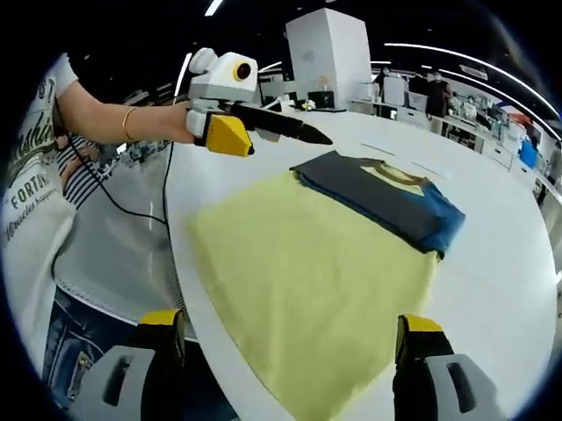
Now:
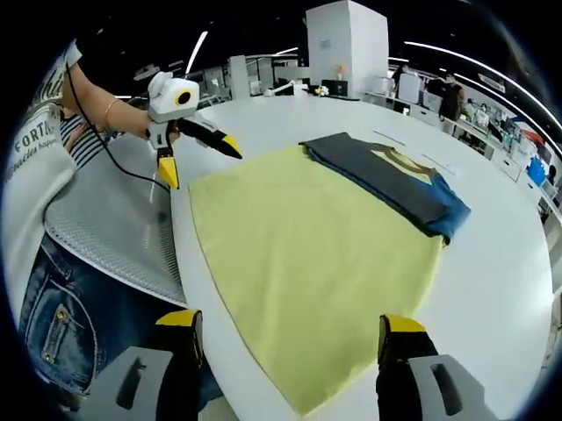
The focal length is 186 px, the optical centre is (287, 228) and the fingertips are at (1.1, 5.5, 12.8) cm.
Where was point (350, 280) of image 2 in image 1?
[347, 304]
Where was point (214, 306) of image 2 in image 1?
[224, 342]
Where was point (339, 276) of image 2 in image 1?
[336, 302]
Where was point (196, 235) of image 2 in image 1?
[198, 272]
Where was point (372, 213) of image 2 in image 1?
[365, 235]
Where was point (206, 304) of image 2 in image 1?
[216, 340]
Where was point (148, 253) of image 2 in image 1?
[155, 292]
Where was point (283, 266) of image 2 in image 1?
[283, 297]
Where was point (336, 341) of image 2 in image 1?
[337, 364]
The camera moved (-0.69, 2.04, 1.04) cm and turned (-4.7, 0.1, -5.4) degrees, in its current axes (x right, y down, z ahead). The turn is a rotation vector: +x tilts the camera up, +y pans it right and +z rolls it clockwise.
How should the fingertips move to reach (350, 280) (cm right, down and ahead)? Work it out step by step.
Same point in image 1: (347, 304)
Lens distortion: too large to triangulate
Estimated depth ≈ 16.3 cm
Right of the camera ≈ 5.9 cm
Down from the camera ≈ 4.9 cm
Offset = (right, down, depth) - fingertips = (5.9, 4.9, 16.3) - (1.1, 5.5, 12.8) = (4.8, -0.6, 3.5) cm
Would the fingertips close on that exact spot? no
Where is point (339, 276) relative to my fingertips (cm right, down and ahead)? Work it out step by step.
Same point in image 1: (336, 302)
Lens distortion: too large to triangulate
Estimated depth ≈ 16.7 cm
Right of the camera ≈ 4.9 cm
Down from the camera ≈ 4.6 cm
Offset = (right, down, depth) - fingertips = (4.9, 4.6, 16.7) - (1.1, 5.5, 12.8) = (3.8, -0.9, 3.9) cm
Would the fingertips close on that exact spot? no
